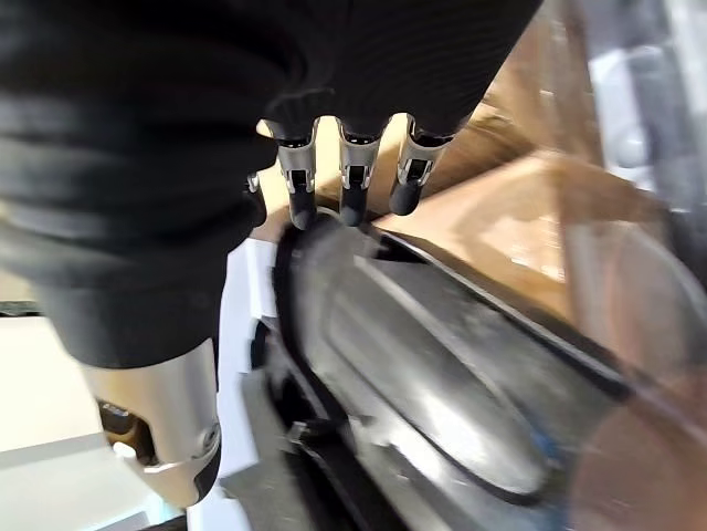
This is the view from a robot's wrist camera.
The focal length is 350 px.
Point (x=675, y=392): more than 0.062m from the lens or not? yes
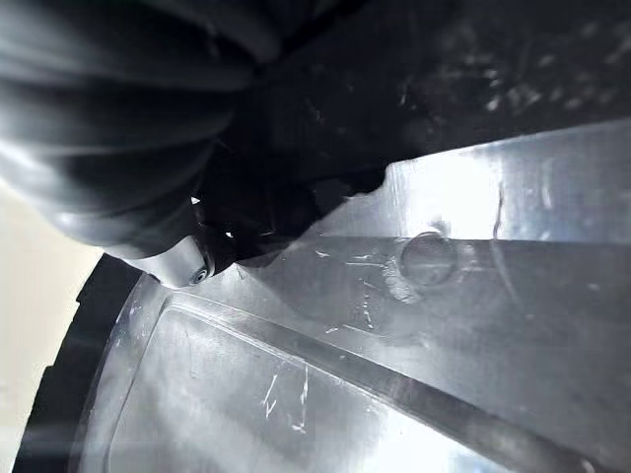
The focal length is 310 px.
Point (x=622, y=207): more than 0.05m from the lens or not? yes
